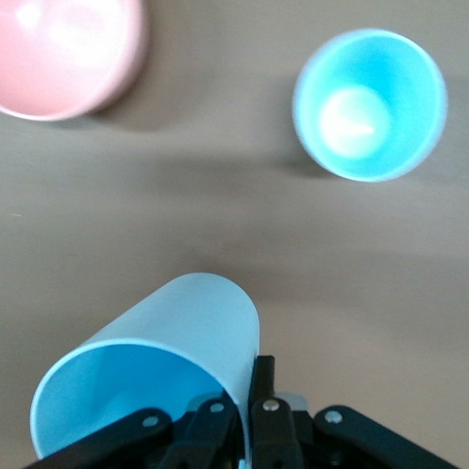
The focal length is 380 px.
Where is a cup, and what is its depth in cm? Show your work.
Location: (184, 346)
Edges: (53, 366), (253, 363)
Size in pixels = sqrt((253 - 53)^2 + (366 - 363)^2) = 200 px
True size ≈ 7.0 cm
Depth = focal length * true size / size in pixels = 380 * 7.0 / 200 = 13.3 cm
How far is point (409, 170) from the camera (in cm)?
28.6
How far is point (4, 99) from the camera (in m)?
0.267
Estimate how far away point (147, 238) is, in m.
0.317
